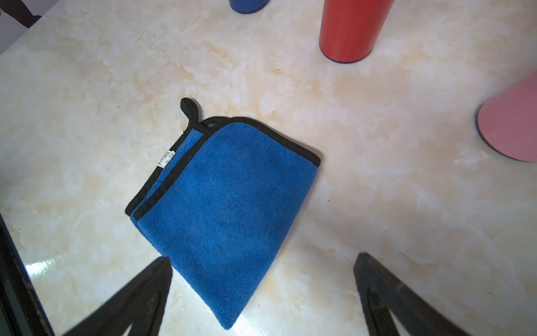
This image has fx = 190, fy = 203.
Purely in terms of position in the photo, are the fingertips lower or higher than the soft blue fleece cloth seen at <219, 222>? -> lower
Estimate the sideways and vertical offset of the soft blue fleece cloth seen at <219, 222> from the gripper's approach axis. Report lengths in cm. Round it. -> left by 5 and down by 5
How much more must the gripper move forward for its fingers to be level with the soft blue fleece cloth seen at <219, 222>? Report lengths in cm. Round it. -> 9
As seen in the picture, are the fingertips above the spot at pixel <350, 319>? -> yes
